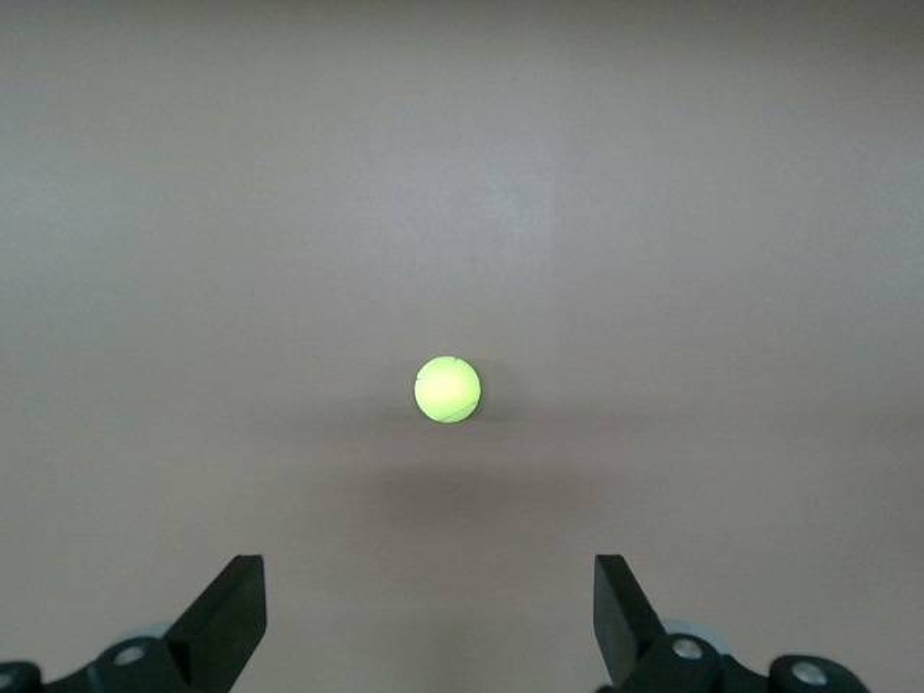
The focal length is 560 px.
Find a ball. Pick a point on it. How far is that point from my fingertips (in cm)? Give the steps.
Where the fingertips would meet: at (431, 564), depth ~ 16.4 cm
Ball: at (449, 391), depth ~ 54.0 cm
Forward = object depth - fingertip depth = 54.0 - 16.4 = 37.6 cm
Right of the fingertips ~ -0.6 cm
Down from the fingertips ~ -2.5 cm
Straight-line distance = sqrt(forward**2 + right**2 + down**2) = sqrt(37.6**2 + (-0.6)**2 + (-2.5)**2) = 37.7 cm
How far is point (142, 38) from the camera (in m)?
0.547
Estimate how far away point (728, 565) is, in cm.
59.7
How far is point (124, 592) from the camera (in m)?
0.622
